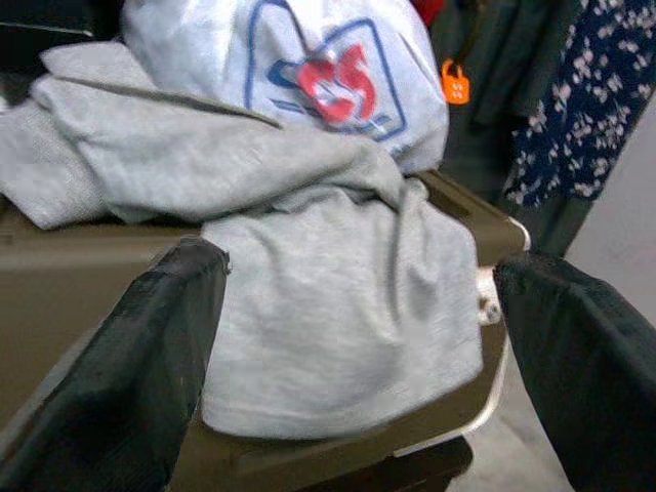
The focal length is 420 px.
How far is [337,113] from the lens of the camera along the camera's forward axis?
1.112 feet

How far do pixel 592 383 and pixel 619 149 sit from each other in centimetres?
119.6

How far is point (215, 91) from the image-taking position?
0.32 meters

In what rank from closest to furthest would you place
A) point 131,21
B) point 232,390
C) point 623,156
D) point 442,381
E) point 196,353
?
point 196,353 < point 232,390 < point 442,381 < point 131,21 < point 623,156

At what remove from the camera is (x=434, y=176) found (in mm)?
445

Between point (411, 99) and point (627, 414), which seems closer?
point (627, 414)

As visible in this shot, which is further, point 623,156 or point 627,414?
point 623,156

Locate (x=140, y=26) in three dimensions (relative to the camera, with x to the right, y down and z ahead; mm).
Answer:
(-154, -178, 344)

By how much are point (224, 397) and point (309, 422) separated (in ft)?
0.17

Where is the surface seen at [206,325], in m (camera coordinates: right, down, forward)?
(-0.025, 0.017, 0.088)

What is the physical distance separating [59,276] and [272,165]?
0.13 m

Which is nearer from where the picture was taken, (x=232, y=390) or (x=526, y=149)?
(x=232, y=390)

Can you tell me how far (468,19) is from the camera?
75.4cm

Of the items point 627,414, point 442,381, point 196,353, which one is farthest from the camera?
point 442,381

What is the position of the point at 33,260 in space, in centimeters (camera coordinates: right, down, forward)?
(-14.7, 0.9, 20.8)

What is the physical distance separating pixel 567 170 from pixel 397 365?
0.94 meters

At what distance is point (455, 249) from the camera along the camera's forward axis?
1.020 feet

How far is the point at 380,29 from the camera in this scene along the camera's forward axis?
0.37 metres

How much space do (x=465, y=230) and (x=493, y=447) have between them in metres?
0.83

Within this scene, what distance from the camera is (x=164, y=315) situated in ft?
0.22

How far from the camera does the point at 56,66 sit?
0.27 metres

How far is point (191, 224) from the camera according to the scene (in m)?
0.25

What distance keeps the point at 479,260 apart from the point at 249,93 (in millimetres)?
228
